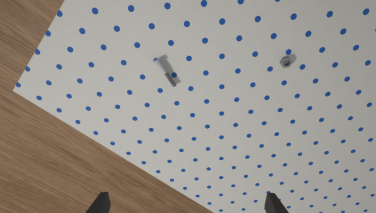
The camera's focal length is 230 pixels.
I need to know if pixel (43,134) is closer than 50 centimeters to the camera. Return a boolean.
=> false
Please identify which of pixel (367,164) and pixel (236,68) is nearest the camera.
=> pixel (236,68)
Checking: how far is the bolt seen at (164,71) from my camera right now? [centimetres] Number only.
=> 38.2
Looking at this photo, would you say pixel (3,84) is nearer to the camera than pixel (111,59)? Return a boolean.
=> false
Tell me how far into the scene the nut seen at (287,64) sits, measured from the camera. [centimetres] Number only.
=> 38.3
Work out how far pixel (324,73) is from the camera's viewpoint. [centimetres] Number only.
=> 39.6
